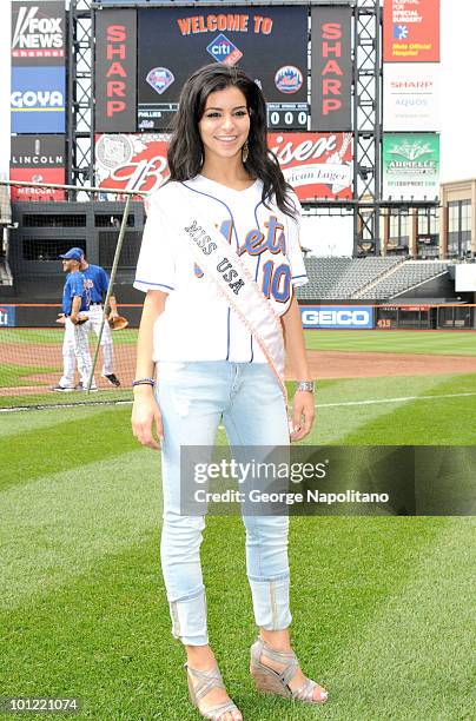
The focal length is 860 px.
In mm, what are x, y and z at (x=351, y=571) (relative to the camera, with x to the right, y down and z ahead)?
(554, 1030, 4172)

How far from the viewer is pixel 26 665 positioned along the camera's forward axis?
3082 mm

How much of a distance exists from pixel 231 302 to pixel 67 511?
3035mm

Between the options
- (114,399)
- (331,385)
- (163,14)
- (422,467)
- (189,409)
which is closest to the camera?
(189,409)

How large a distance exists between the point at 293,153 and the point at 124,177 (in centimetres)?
1033

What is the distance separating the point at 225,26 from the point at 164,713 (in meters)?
53.0

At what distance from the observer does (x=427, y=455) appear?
7023 millimetres

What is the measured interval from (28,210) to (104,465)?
47813 millimetres

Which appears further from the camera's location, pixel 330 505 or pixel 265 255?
pixel 330 505

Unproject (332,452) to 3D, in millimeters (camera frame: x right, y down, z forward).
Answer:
(803, 783, 7250)

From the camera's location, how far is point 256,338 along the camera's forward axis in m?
2.70

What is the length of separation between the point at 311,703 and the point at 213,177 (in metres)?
1.75

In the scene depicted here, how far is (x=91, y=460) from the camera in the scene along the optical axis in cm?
693

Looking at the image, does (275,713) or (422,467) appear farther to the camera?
(422,467)

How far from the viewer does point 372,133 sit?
52.5 metres

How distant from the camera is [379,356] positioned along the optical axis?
21578 mm

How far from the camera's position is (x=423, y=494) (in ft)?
18.7

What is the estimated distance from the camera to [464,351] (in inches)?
931

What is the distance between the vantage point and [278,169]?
2.89 metres

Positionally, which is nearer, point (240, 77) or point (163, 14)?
point (240, 77)

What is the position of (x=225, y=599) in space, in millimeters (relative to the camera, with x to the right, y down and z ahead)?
(-54, 1051, 3771)

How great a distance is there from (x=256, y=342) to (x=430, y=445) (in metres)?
4.99

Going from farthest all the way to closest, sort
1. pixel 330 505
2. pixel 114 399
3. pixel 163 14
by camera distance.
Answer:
pixel 163 14
pixel 114 399
pixel 330 505
